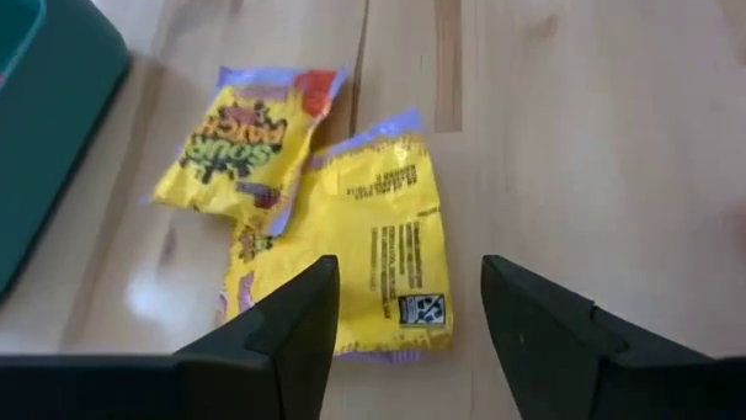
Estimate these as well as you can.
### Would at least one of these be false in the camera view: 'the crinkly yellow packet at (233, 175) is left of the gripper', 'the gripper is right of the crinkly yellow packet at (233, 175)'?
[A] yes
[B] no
B

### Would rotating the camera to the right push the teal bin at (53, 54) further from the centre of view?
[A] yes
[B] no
A

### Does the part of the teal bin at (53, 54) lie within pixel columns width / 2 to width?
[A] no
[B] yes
A

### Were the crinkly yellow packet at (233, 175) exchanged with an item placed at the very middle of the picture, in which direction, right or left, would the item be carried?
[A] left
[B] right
A

